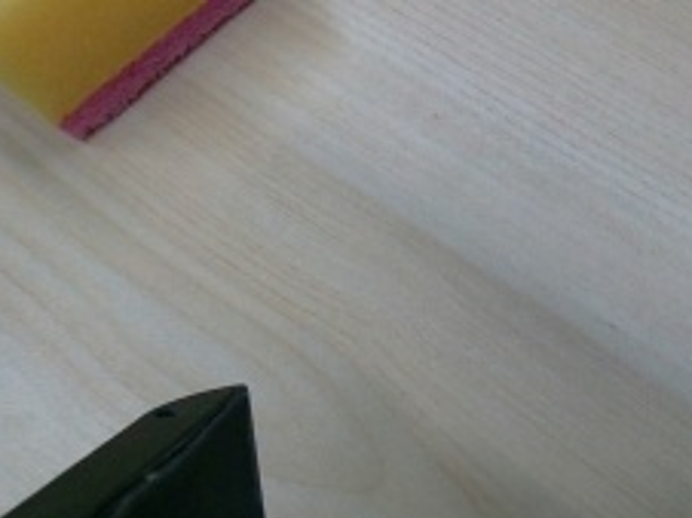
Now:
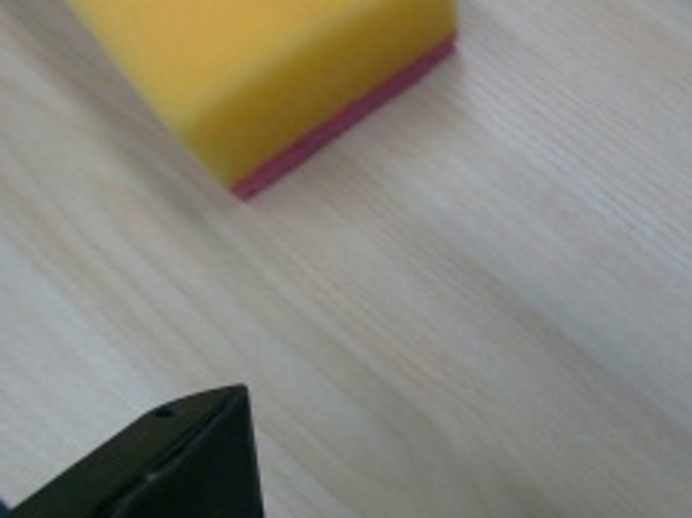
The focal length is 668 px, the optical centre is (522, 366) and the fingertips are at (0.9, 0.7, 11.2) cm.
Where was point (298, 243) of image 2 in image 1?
[146, 180]
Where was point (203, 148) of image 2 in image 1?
[5, 74]
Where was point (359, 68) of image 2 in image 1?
out of view
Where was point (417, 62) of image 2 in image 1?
out of view
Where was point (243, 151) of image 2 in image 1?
[61, 78]
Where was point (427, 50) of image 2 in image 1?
out of view
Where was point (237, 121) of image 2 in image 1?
[39, 39]
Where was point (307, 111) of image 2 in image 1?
[131, 30]
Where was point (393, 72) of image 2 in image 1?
out of view
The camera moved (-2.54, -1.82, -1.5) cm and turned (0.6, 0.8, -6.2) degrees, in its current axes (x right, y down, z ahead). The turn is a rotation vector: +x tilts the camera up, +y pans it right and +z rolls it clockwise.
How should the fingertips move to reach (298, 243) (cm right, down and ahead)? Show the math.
Same point in image 1: (146, 180)
Lens distortion: small
With the camera's turn undone = (146, 180) rotated by (-0.6, -0.8, 6.2) degrees = (157, 146)
Disparity in x = 157 - 298 = -141 px
Pixels from centre = 157 - 522 = -365 px
Depth = (focal length · move right - pixels from centre · move ahead) / disparity = (668 · (-2.54) - (-365) · (-1.5)) / (-141) = (-1696.72 - 547.5) / (-141) = -2244.22 / (-141) = 15.9 cm
Right of the camera = (x - centre x) · depth / focal length = (298 - 522) · 15.9 / 668 = -5.3 cm
Down from the camera = (y - centre y) · depth / focal length = (243 - 366) · 15.9 / 668 = -2.9 cm
Offset = (right, down, depth) - fingertips = (-5.3, -2.9, 15.9) - (0.9, 0.7, 11.2) = (-6.2, -3.6, 4.7) cm
Between the fingers? no
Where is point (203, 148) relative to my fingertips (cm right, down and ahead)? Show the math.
Same point in image 1: (5, 74)
Lens distortion: small
With the camera's turn undone = (5, 74) rotated by (-0.6, -0.8, 6.2) degrees = (27, 24)
Disparity in x = 27 - 203 = -176 px
Pixels from centre = 27 - 522 = -495 px
Depth = (focal length · move right - pixels from centre · move ahead) / disparity = (668 · (-2.54) - (-495) · (-1.5)) / (-176) = (-1696.72 - 742.5) / (-176) = -2439.22 / (-176) = 13.9 cm
Right of the camera = (x - centre x) · depth / focal length = (203 - 522) · 13.9 / 668 = -6.6 cm
Down from the camera = (y - centre y) · depth / focal length = (148 - 366) · 13.9 / 668 = -4.5 cm
Offset = (right, down, depth) - fingertips = (-6.6, -4.5, 13.9) - (0.9, 0.7, 11.2) = (-7.5, -5.2, 2.7) cm
Between the fingers? no
